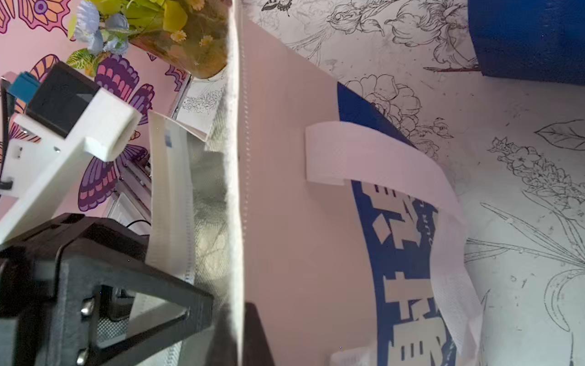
Determine the distance from the point at (534, 222) to the point at (504, 239).
a: 1.2 cm
b: 0.3 cm
c: 0.6 cm
d: 2.6 cm
d
The point at (460, 75) — depth?
a: 36.1 cm
b: 20.3 cm
a
Quick one: depth of the point at (168, 283)?
a: 15.1 cm
b: 7.5 cm
a
